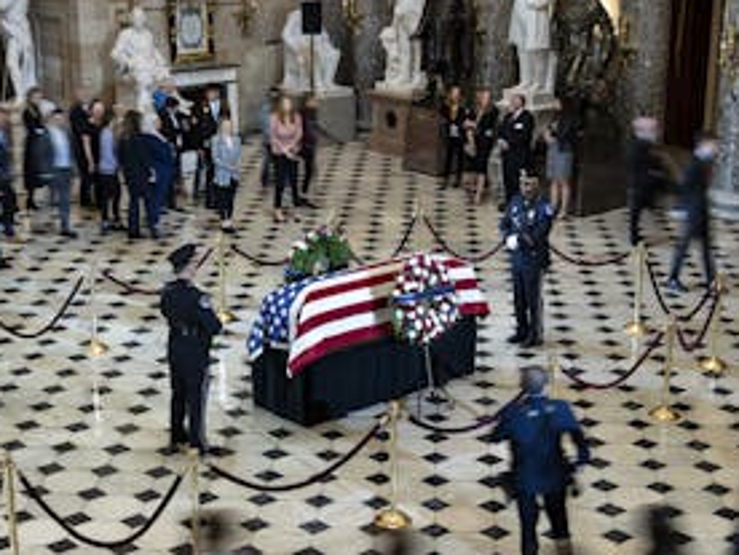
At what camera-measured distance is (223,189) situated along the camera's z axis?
15.7 metres

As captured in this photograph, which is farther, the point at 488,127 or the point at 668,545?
the point at 488,127

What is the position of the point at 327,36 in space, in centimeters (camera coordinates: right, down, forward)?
(-61, -358, 2150)

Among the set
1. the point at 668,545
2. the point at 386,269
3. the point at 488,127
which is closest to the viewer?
the point at 668,545

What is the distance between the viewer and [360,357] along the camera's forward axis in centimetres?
1050

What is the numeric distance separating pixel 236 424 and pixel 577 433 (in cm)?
368

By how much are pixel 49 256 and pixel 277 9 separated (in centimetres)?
735

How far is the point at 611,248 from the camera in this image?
50.0 ft

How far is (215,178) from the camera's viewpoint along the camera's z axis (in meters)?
15.7

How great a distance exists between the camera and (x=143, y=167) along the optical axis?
15192 millimetres

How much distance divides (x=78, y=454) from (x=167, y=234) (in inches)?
234

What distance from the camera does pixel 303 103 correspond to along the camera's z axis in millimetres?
17227

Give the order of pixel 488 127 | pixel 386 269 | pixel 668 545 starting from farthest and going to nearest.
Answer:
pixel 488 127, pixel 386 269, pixel 668 545

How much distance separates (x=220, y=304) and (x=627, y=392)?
3965 millimetres

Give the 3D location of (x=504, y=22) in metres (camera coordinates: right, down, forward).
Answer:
(1.83, -3.42, 19.44)

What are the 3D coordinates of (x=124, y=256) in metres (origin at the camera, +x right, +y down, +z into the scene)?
(-2.53, -0.21, 14.85)

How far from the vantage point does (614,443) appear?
10.1 meters

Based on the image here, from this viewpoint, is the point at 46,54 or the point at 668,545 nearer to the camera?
the point at 668,545

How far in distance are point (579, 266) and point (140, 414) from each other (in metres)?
5.36

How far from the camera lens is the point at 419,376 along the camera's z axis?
433 inches

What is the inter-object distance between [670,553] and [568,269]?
902 centimetres

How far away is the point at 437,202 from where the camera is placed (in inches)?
682
